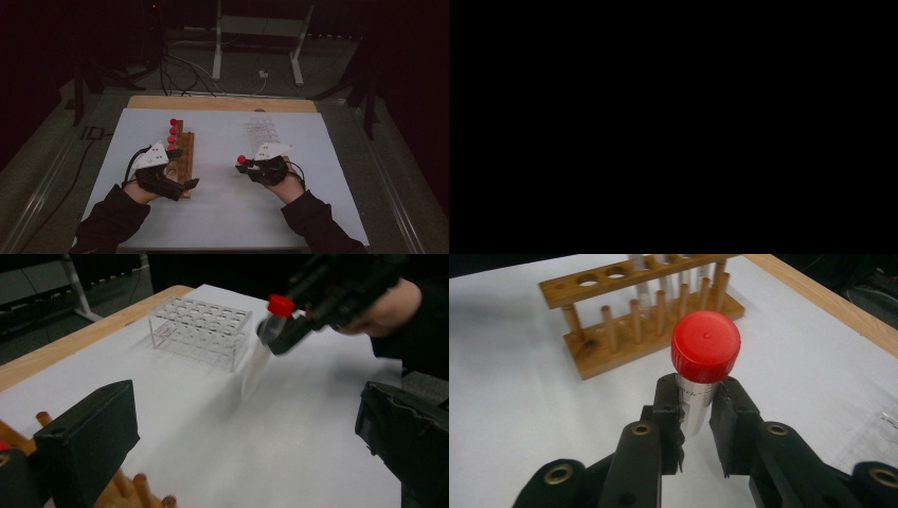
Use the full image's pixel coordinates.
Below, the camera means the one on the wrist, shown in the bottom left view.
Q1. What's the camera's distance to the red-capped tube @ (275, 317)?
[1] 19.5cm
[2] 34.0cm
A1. [1] 19.5cm

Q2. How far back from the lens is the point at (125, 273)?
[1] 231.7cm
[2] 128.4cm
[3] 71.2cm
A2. [1] 231.7cm

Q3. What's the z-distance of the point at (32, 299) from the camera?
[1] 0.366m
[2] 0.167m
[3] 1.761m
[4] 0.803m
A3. [3] 1.761m

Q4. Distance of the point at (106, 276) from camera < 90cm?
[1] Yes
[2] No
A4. [2] No

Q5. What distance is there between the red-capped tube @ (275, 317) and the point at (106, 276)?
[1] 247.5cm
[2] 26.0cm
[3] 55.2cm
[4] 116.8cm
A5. [1] 247.5cm

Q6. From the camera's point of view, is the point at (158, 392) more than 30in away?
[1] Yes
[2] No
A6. [2] No

